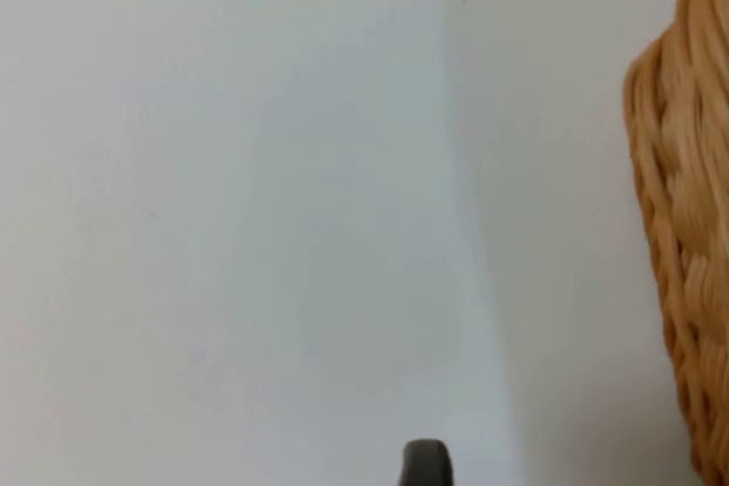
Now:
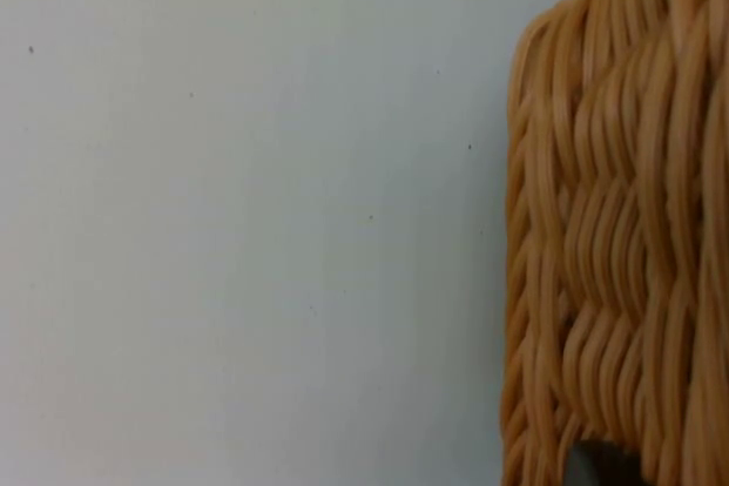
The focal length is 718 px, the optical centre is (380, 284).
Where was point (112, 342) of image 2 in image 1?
[392, 234]
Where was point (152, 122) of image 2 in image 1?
[423, 21]
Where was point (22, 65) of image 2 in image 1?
out of view
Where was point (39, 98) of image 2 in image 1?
[326, 6]
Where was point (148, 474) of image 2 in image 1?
[428, 366]
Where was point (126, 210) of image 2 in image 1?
[402, 108]
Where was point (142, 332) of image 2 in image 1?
[419, 227]
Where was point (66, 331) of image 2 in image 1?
[352, 222]
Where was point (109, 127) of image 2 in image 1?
[386, 29]
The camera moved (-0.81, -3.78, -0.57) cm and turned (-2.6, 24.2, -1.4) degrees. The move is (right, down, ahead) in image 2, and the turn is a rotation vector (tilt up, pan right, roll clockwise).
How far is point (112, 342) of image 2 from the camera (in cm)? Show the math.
Same point in image 1: (392, 234)
Lens distortion: small
With the camera's turn undone = (392, 234) rotated by (2.6, -24.2, 1.4) degrees = (73, 191)
Parallax in y = 191 − 342 = -151 px
Pixels from centre = 191 − 284 = -93 px
Depth = (focal length × move down − pixels from centre × move ahead) ÷ parallax = (718 × (-3.78) − (-93) × (-0.57)) ÷ (-151) = (-2714.04 − 53.01) ÷ (-151) = -2767.05 ÷ (-151) = 18.3 cm
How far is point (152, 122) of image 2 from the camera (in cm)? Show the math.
Same point in image 1: (423, 21)
Lens distortion: small
With the camera's turn undone = (423, 21) rotated by (2.6, -24.2, 1.4) degrees = (113, -39)
Parallax in y = -39 − 122 = -161 px
Pixels from centre = -39 − 284 = -323 px
Depth = (focal length × move down − pixels from centre × move ahead) ÷ parallax = (718 × (-3.78) − (-323) × (-0.57)) ÷ (-161) = (-2714.04 − 184.11) ÷ (-161) = -2898.15 ÷ (-161) = 18.0 cm
